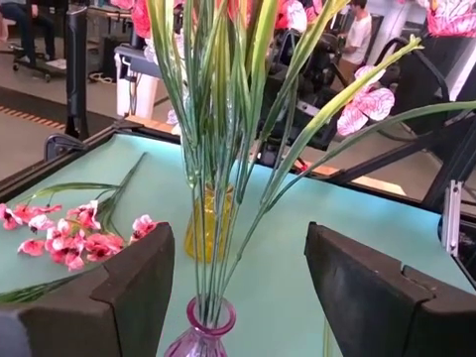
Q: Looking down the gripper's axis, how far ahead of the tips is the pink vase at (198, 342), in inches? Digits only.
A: 3.4
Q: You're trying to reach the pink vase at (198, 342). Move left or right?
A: left
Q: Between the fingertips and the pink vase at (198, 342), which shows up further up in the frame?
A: the fingertips
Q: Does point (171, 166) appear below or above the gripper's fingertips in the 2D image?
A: above
